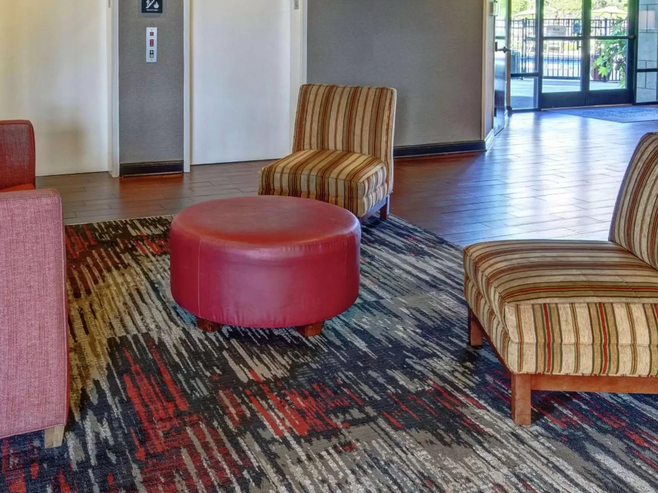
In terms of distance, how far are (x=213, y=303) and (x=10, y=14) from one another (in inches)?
184

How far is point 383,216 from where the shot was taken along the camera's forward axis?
5959 mm

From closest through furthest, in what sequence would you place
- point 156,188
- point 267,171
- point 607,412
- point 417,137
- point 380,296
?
point 607,412
point 380,296
point 267,171
point 156,188
point 417,137

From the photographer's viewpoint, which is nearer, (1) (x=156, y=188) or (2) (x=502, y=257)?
(2) (x=502, y=257)

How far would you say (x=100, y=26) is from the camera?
24.3ft

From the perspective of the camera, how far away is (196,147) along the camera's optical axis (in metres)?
8.15

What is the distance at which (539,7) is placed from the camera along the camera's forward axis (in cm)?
1318

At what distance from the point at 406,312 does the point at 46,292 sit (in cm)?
198

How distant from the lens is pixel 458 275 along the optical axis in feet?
15.1

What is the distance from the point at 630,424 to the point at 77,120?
5961mm

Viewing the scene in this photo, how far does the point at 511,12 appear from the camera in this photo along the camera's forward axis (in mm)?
12647

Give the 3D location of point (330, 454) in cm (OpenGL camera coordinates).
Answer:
(0, -67, -268)

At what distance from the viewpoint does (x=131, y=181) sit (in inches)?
289

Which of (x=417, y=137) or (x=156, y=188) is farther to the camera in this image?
(x=417, y=137)

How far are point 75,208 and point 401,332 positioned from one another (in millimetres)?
3431

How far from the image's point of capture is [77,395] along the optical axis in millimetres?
3063

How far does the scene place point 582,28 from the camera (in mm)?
13547

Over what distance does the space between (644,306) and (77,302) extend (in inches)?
105

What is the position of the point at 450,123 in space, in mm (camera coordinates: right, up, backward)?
(1311, 1336, -8983)

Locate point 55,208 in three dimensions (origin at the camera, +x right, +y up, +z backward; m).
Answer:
(-0.82, 0.12, -2.45)

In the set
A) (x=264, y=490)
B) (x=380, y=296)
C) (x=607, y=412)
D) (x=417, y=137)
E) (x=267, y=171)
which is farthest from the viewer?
(x=417, y=137)

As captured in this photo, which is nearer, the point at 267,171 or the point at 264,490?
the point at 264,490

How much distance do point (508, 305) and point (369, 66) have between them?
19.5 ft
